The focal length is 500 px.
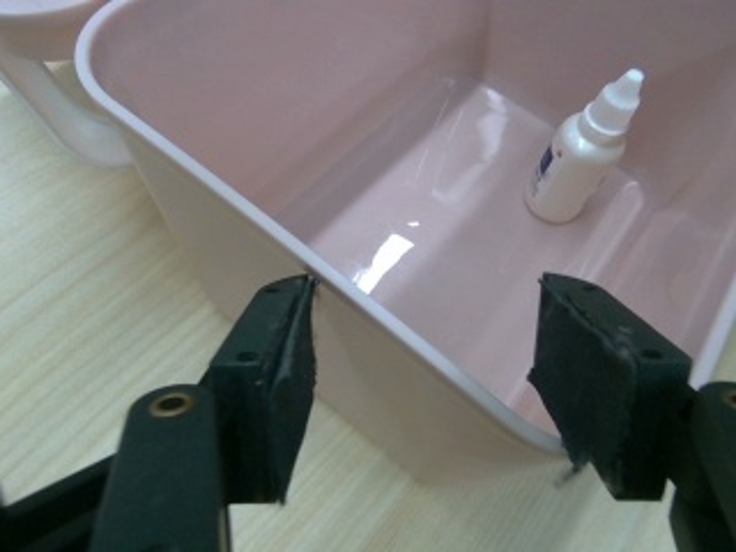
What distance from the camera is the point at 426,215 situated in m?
0.254

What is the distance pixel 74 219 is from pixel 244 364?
21.5 centimetres

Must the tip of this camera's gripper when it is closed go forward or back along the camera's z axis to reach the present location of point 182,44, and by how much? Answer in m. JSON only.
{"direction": "forward", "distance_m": 0.041}

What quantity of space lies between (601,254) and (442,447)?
0.166 meters

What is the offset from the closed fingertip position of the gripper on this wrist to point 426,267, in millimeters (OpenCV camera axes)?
(14, -11, 127)

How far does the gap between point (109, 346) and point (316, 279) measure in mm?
160

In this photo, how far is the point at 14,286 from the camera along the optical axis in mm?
224

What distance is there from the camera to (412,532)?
189mm

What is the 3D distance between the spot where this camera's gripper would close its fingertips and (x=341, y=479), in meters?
0.113

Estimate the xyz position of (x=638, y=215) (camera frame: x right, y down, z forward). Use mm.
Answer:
(148, -33, 267)

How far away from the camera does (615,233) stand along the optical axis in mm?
260

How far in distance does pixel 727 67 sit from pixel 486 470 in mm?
205

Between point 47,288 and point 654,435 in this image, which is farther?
point 47,288

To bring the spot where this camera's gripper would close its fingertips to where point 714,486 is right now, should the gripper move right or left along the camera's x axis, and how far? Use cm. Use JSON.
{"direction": "right", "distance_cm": 2.7}

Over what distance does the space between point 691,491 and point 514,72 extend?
269 mm

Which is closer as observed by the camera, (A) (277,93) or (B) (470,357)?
(A) (277,93)

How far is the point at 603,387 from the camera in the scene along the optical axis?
0.074m

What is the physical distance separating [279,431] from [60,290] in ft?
0.641

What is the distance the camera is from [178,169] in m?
0.100

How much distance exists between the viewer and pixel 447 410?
0.359ft

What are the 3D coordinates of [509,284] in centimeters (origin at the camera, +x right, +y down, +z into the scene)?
(6.9, 0.4, 24.0)

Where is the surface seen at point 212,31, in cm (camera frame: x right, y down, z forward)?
(-4.9, -7.7, 15.9)

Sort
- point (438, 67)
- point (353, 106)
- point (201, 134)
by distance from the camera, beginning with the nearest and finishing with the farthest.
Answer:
point (201, 134) < point (353, 106) < point (438, 67)

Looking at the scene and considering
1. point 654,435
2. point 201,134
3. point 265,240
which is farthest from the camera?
point 201,134

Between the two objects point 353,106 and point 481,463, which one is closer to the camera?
point 481,463

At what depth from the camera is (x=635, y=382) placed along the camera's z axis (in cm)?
6.6

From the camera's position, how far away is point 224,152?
193 millimetres
